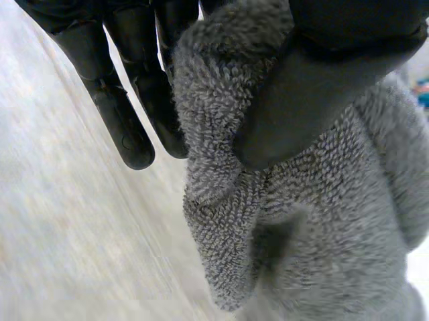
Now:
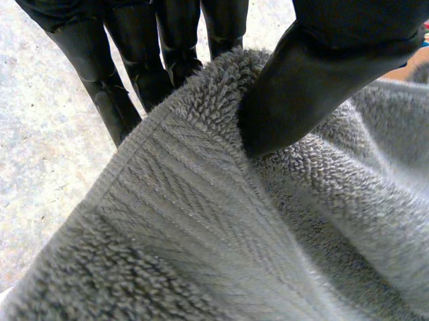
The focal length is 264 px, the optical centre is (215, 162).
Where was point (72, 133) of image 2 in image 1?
[121, 278]
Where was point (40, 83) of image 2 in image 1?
[89, 235]
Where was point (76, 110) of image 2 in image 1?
[123, 252]
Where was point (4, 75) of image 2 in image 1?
[58, 236]
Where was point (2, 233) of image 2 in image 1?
out of view
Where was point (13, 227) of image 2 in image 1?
out of view
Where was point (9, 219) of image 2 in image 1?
out of view
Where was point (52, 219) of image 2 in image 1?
out of view
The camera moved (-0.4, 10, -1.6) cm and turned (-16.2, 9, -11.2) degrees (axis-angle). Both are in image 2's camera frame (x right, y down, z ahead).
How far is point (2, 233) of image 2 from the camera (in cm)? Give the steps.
In image 1: out of view, so can't triangulate
Depth by eye: about 49.9 cm
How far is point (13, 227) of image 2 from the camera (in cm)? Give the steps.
In image 1: out of view, so can't triangulate
Depth by eye: about 50.8 cm
